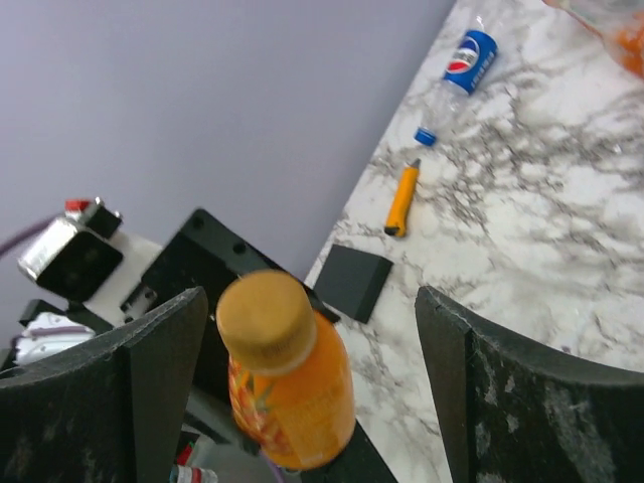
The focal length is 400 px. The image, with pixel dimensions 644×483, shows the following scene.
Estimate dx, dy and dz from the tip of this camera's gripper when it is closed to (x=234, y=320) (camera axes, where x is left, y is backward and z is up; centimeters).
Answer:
(3.1, -1.3, -1.2)

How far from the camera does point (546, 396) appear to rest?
0.061 metres

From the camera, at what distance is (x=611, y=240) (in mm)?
338

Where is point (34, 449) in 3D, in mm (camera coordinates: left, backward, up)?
(46, -62, -33)

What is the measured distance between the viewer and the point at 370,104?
0.801 m

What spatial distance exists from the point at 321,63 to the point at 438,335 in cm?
73.0

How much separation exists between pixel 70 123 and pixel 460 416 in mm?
727

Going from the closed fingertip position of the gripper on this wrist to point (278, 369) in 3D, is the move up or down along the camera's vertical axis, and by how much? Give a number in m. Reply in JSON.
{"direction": "down", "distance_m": 0.034}

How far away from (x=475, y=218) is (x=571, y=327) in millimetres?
180

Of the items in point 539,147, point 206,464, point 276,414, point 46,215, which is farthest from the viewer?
point 206,464

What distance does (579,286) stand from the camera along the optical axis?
0.344 metres

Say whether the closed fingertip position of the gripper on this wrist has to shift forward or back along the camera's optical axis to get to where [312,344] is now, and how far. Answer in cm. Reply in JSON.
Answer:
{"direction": "forward", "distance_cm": 2.7}

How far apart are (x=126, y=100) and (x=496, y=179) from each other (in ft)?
1.925

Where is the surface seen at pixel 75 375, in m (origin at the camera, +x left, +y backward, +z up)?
(0.046, -0.072, -0.024)

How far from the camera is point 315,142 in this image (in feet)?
2.558

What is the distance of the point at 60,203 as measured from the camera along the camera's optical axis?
2.124ft

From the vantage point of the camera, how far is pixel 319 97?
2.497 feet

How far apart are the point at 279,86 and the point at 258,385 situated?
2.172ft

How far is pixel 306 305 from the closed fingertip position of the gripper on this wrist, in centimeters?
1.8

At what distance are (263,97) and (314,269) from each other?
34.1 centimetres

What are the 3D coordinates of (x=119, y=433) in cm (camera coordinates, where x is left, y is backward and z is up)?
(4.5, -8.6, -4.1)

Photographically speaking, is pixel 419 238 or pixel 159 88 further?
pixel 159 88

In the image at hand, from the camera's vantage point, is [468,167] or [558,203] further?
[468,167]

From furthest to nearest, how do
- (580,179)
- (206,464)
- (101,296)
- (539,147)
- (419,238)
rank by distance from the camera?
(206,464)
(419,238)
(539,147)
(580,179)
(101,296)

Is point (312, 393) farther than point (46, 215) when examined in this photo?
No

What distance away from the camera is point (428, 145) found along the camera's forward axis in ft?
2.047

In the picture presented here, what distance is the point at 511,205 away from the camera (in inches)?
17.47
